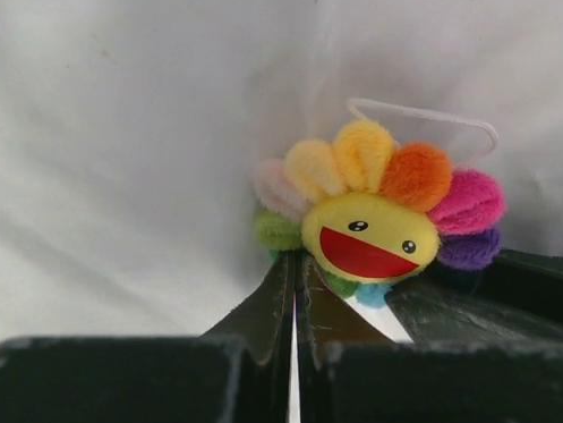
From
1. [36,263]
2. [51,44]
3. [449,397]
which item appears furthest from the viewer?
[36,263]

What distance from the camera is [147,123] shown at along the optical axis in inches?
4.77

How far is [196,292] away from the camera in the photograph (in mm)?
149

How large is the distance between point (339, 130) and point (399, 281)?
49mm

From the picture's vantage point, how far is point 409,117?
0.133 m

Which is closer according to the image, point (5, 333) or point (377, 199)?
point (377, 199)

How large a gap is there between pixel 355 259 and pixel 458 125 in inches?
2.15

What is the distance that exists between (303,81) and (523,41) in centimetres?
6.8

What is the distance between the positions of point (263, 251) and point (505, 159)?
3.43 inches

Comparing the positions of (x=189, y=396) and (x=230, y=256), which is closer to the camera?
(x=189, y=396)

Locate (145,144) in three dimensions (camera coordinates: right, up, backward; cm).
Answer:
(-3.8, 1.9, -12.4)

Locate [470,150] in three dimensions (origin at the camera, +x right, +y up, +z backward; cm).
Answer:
(6.2, 2.0, -14.2)

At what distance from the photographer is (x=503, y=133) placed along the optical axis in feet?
0.462

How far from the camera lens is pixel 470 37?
0.125 m

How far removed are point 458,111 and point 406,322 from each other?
0.223ft

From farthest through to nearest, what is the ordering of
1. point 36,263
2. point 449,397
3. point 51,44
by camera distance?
point 36,263, point 51,44, point 449,397

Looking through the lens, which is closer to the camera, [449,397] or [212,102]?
[449,397]

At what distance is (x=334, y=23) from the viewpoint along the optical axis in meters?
0.117

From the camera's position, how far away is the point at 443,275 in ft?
0.450

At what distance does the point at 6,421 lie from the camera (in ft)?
0.105

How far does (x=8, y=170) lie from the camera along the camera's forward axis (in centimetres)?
12.1

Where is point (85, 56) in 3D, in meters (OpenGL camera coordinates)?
(-0.049, 0.039, -0.111)
